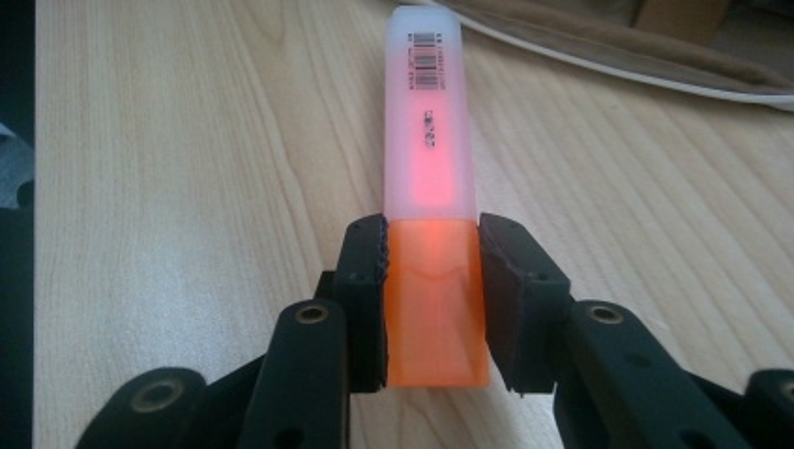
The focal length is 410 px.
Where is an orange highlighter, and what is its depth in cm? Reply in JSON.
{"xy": [433, 281], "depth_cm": 8.2}
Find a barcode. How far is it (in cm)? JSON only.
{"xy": [426, 53], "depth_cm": 10.9}
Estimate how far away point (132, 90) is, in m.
0.160
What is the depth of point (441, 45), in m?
0.112
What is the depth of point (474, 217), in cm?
9.0
